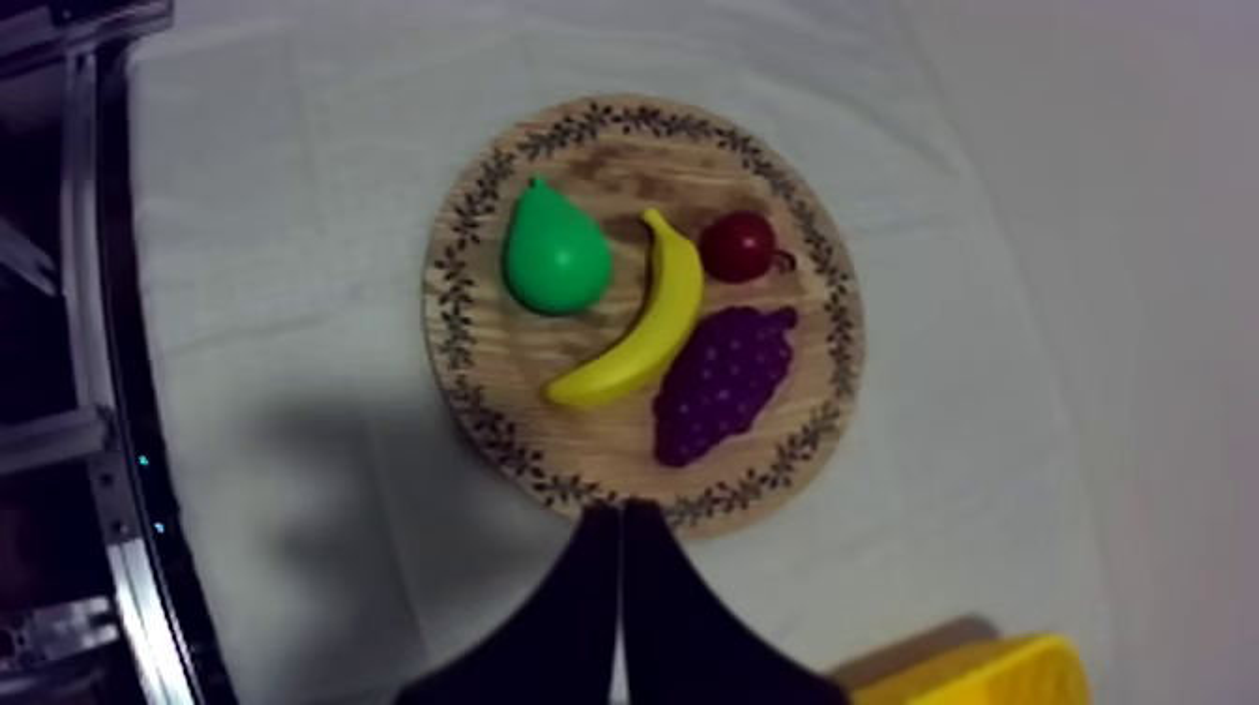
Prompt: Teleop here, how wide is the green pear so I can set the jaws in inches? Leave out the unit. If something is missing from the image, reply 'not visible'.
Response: 2.7

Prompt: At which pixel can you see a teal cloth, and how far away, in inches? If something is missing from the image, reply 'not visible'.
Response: not visible

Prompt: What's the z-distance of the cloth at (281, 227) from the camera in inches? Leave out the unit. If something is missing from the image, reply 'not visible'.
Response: 15.9

